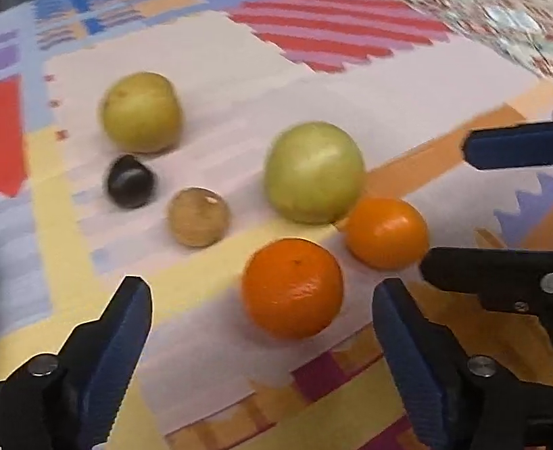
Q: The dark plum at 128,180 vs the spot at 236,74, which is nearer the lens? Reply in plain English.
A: Comparing the dark plum at 128,180 and the spot at 236,74, the smaller distance from the camera belongs to the dark plum at 128,180.
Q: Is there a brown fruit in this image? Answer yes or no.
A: Yes
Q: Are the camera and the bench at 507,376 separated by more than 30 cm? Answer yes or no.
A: I can't see the bench here.
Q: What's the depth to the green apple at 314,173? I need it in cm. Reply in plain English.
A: The camera depth at the green apple at 314,173 is 18.1 cm.
